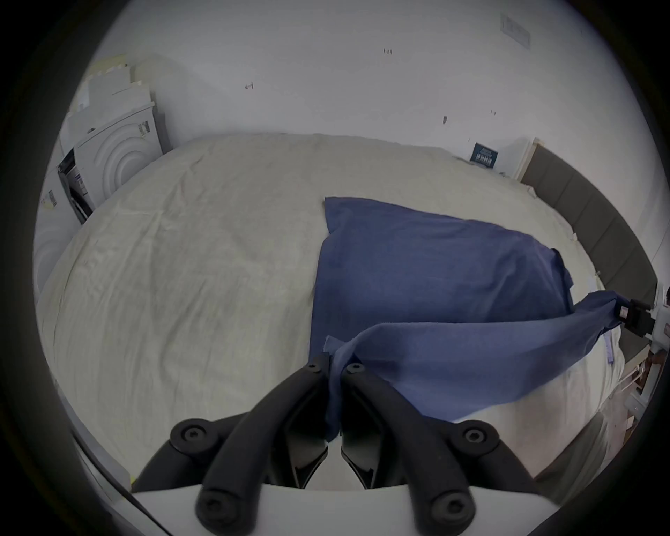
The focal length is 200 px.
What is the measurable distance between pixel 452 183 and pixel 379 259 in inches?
17.47

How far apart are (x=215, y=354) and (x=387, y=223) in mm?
316

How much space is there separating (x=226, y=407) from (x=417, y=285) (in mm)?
270

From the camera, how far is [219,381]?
0.160 metres

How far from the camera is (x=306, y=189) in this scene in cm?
38.4

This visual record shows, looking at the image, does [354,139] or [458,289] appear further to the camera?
[354,139]

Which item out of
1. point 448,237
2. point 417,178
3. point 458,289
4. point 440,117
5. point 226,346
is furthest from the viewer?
point 440,117

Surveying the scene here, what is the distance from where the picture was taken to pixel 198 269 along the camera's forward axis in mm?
243

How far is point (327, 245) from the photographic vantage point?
0.929 feet

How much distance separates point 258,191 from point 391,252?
0.294 metres

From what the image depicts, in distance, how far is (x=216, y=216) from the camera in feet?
1.038

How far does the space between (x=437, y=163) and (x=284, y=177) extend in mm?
575

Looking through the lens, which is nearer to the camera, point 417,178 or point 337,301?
point 337,301

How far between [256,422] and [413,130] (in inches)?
44.14

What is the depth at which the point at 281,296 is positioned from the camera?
0.754ft

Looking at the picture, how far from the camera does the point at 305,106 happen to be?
2.409 ft

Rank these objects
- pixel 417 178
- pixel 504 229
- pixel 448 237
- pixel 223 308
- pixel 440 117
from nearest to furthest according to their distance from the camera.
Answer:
pixel 223 308 → pixel 448 237 → pixel 504 229 → pixel 417 178 → pixel 440 117

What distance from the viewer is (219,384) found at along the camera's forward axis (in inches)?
6.22

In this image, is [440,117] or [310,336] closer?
[310,336]

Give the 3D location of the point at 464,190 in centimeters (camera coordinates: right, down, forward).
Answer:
(38.4, -23.4, 48.0)

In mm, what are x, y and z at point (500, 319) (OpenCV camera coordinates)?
(244, 76, 220)

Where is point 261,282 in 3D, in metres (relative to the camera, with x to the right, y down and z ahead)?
(-0.094, 0.018, 0.240)

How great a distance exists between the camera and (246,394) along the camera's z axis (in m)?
0.157
